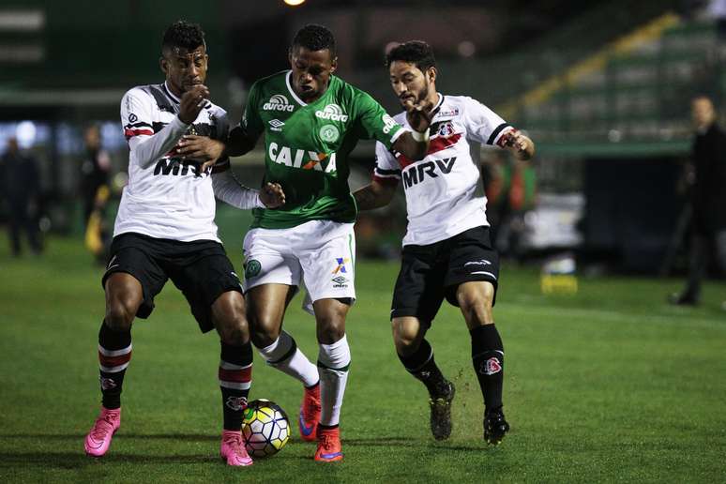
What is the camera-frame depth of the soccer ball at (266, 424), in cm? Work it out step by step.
Opposite edges: (265, 398), (265, 457)
Real span across the view ≈ 31.5 cm
Apparent span = 457 - 398 = 59 px
Focal length ≈ 2350 px
Distance = focal length × real span / apparent span = 2350 × 31.5 / 59 = 1254.7 cm
